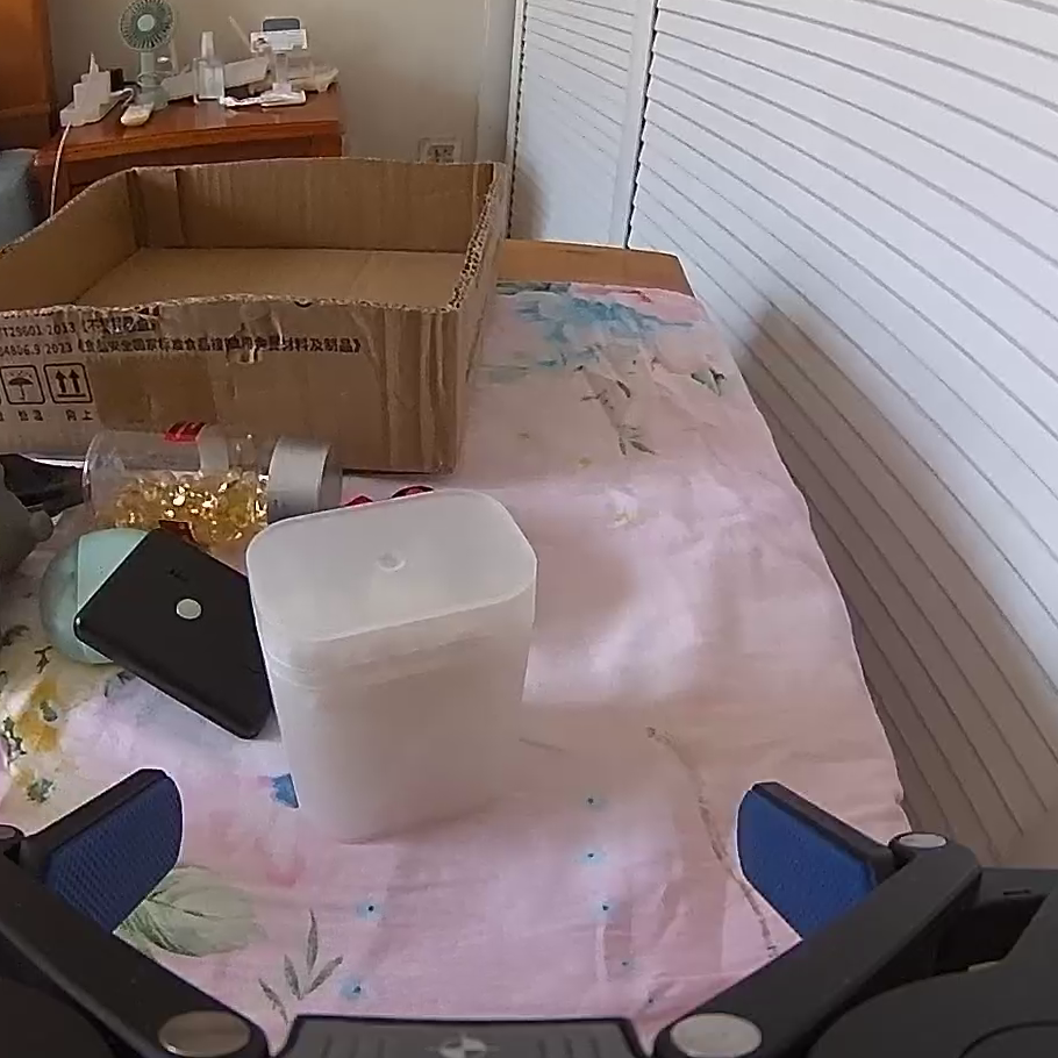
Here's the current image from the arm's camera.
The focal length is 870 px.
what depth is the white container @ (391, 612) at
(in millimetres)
188
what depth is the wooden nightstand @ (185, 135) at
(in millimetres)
1110
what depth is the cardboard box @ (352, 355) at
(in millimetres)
317
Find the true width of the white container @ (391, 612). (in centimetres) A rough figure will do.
6
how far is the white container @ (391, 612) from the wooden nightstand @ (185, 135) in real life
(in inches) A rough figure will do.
48
